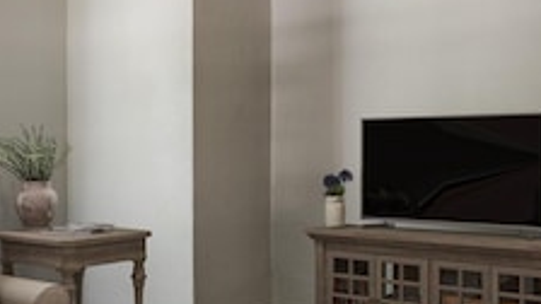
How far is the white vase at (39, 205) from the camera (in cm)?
464.8
